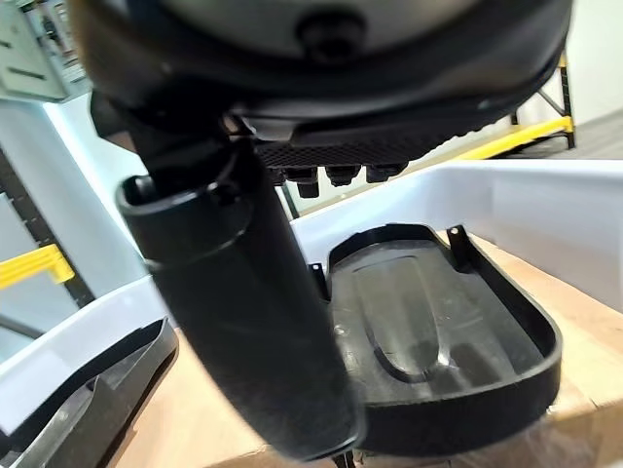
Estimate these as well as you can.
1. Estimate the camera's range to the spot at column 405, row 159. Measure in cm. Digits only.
7.7
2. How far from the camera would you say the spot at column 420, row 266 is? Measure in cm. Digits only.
25.2
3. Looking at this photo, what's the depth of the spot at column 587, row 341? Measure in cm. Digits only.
17.3
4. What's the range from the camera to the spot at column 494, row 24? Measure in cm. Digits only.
4.2
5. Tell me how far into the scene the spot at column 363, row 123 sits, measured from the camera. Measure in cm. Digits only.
6.1
